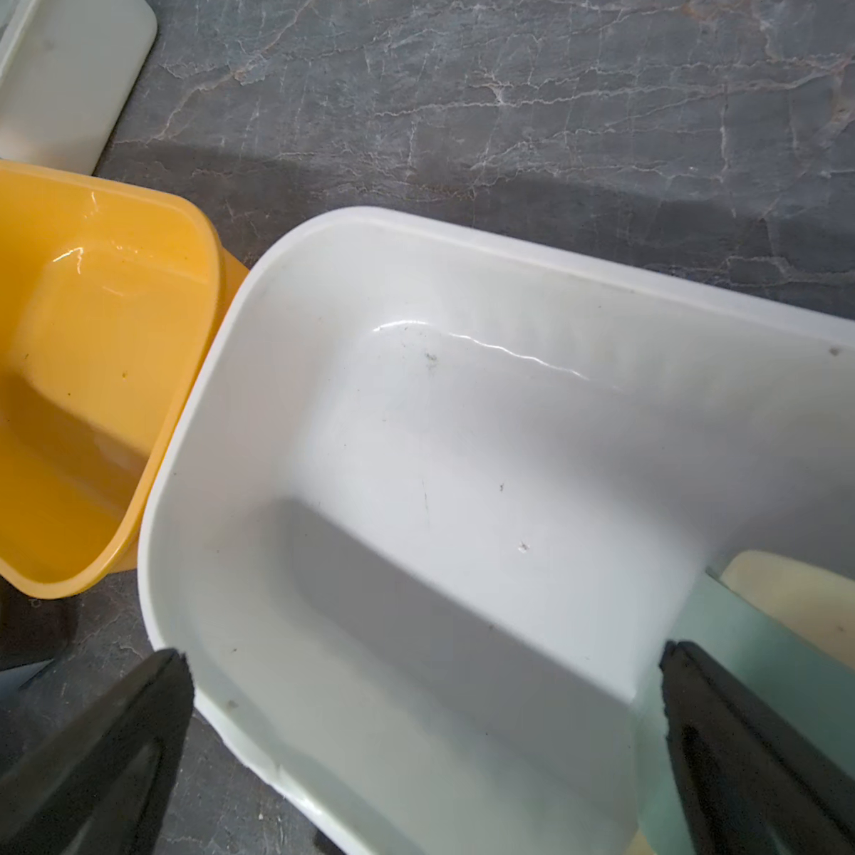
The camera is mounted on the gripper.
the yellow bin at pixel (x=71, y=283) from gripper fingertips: 36.2 cm.
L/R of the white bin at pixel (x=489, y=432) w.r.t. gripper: Right.
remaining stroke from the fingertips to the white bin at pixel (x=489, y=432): 11.5 cm.
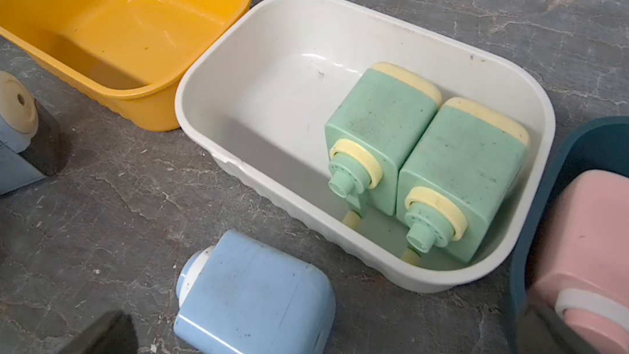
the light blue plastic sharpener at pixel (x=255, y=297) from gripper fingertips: 10.0 cm.
